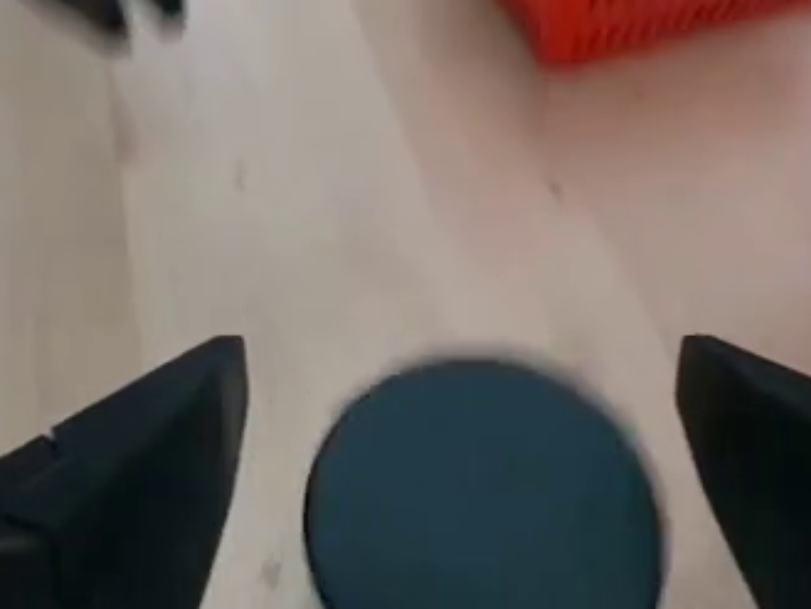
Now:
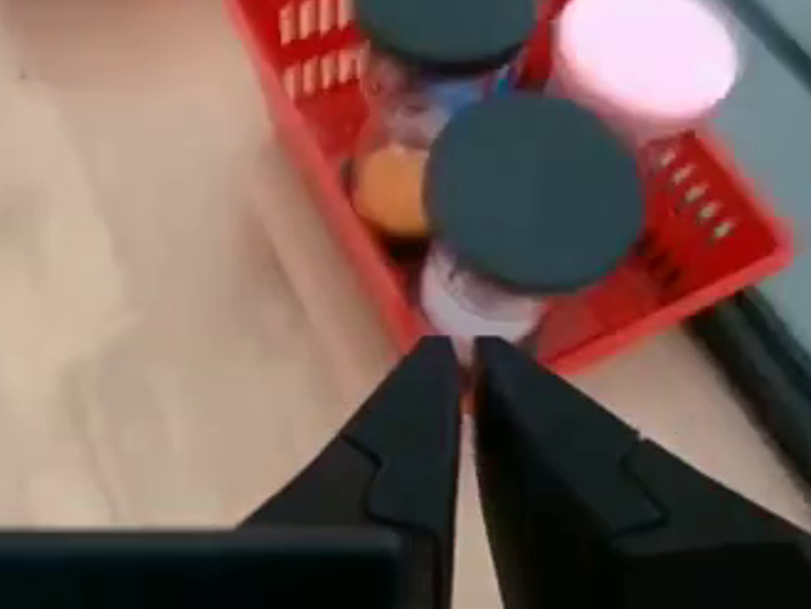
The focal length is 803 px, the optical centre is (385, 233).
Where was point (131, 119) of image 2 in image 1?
[683, 249]
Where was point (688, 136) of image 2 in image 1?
out of view
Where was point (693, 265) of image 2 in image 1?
out of view
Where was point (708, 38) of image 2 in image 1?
out of view
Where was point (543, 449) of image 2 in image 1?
on the gripper
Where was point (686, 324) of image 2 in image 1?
out of view
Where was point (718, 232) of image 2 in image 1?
out of view
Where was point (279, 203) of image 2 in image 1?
out of view
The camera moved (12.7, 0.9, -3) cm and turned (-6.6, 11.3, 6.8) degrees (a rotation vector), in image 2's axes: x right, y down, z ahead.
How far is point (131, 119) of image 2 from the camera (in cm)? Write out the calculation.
Same point in image 1: (683, 249)
Lens distortion: small
Without the rotation = (683, 249) rotated by (6.6, -11.3, -6.8) degrees = (509, 133)
Shift in x = 509 - 131 = 378 px
Pixels from centre = 509 - 385 = 124 px
Depth = (focal length * move right - pixels from centre * move ahead) / shift = (803 * 12.7 - 124 * (-3)) / 378 = (10198.1 - (-372)) / 378 = 10570.1 / 378 = 28.0 cm
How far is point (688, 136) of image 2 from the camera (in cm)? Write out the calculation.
Same point in image 1: out of view, so can't triangulate
Depth ~ 23.0 cm
